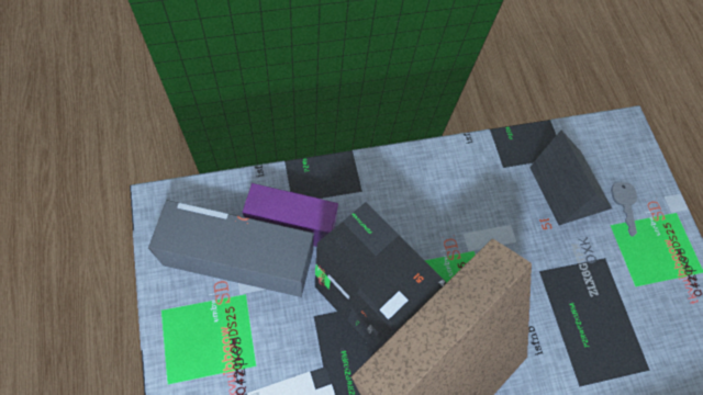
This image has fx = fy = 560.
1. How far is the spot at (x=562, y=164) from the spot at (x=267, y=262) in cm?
28.1
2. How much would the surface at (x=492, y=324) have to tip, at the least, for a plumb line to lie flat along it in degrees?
24
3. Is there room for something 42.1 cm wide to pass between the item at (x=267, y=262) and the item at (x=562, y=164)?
no
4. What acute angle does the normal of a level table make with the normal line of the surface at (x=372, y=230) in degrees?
0
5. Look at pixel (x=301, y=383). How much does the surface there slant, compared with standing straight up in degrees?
90
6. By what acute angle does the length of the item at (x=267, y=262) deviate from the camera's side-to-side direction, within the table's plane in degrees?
12
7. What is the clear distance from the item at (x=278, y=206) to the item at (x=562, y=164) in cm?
20.7
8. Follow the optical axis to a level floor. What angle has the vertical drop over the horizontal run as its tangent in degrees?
67
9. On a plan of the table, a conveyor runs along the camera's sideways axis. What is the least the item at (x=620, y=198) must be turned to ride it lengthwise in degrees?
90
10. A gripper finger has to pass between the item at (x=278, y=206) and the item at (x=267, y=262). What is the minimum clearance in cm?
0.5
